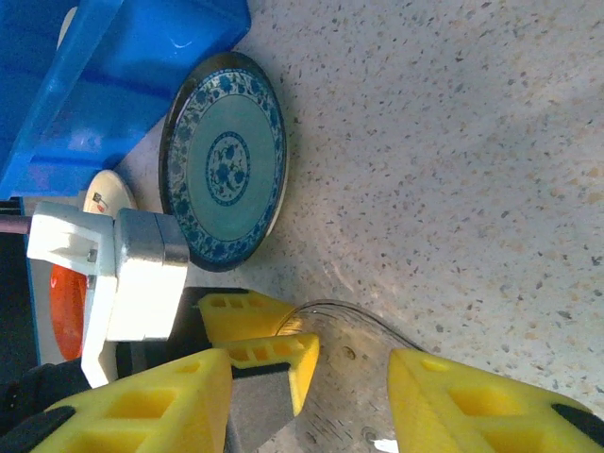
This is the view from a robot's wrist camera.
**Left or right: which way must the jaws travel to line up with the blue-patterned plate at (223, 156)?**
Looks like left.

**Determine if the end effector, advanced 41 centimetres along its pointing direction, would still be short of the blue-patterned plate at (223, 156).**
no

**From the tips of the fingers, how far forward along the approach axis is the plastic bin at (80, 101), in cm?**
Approx. 22.0 centimetres.

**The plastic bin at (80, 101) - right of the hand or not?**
no

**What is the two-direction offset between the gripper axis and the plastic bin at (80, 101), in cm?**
Move the gripper 17.0 centimetres to the left and 3.7 centimetres up.

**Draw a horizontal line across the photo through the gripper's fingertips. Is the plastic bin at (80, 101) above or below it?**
The plastic bin at (80, 101) appears above the gripper's fingertips in the photo.

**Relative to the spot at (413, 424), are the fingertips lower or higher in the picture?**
The fingertips are higher in the picture.

